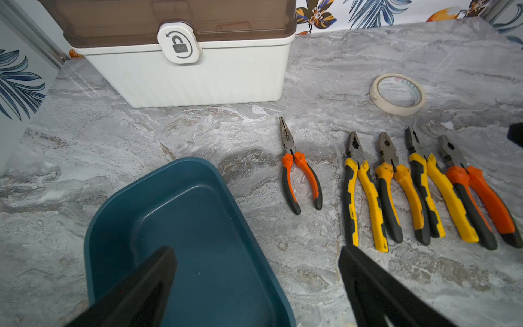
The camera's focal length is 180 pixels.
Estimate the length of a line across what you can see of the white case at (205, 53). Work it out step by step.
Real size: about 30.0 cm
Endpoints: (81, 53), (288, 53)
Apparent size = 288 - 81 = 207 px
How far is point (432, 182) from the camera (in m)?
0.29
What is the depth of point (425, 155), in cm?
29.7
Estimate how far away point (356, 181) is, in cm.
29.2
